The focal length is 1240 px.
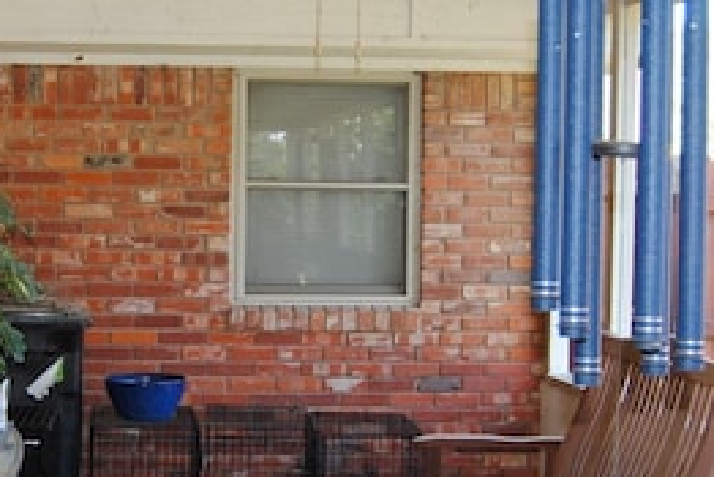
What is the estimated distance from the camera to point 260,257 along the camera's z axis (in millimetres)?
5922

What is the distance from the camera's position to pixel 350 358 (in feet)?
19.2

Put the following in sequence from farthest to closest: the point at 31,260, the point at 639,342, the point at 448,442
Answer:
the point at 31,260 > the point at 448,442 > the point at 639,342

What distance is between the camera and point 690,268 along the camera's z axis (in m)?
2.45

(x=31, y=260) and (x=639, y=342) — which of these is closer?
(x=639, y=342)

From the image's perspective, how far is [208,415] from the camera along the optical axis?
559cm

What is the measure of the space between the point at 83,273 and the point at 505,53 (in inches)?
85.6

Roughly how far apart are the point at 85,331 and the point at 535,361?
217cm

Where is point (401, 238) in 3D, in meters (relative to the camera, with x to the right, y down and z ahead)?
(0.21, 0.00, 6.05)

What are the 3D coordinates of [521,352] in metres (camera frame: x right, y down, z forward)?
(0.77, 0.55, 6.06)

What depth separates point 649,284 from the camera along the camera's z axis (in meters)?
2.32

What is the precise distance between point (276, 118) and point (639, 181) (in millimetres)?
3724

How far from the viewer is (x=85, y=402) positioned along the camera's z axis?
5618 millimetres

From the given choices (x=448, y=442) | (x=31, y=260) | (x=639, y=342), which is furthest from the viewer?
(x=31, y=260)

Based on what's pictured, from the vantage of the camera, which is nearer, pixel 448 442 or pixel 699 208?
pixel 699 208

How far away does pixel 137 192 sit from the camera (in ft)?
18.6

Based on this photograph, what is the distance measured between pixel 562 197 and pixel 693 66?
0.33 meters

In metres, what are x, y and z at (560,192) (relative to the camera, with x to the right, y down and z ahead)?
(0.38, -0.09, 2.46)

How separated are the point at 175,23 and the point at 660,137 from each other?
3377mm

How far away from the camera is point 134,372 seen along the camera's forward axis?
5674mm

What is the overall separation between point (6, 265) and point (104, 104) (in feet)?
4.99

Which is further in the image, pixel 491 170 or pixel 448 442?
pixel 491 170

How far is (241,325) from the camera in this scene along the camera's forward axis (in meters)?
5.76
